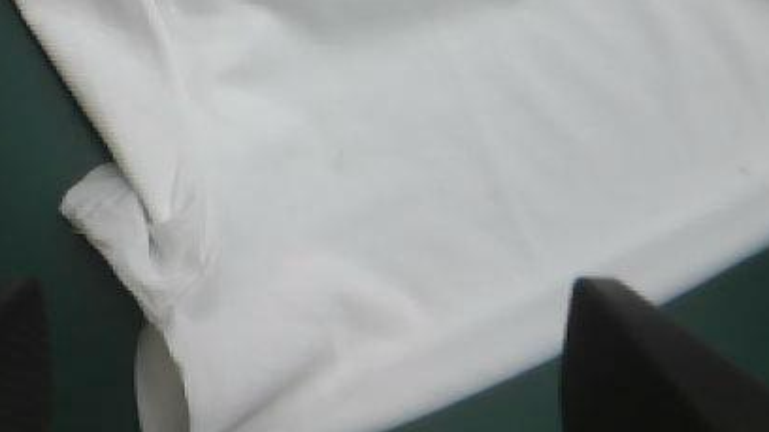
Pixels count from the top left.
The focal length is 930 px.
Prompt: If we only count the gripper's forward direction, how far is the T-shirt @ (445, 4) from the fingertips?
Response: 27.1 cm

Prompt: L/R offset to the T-shirt from the tips?
Response: right: 5.9 cm

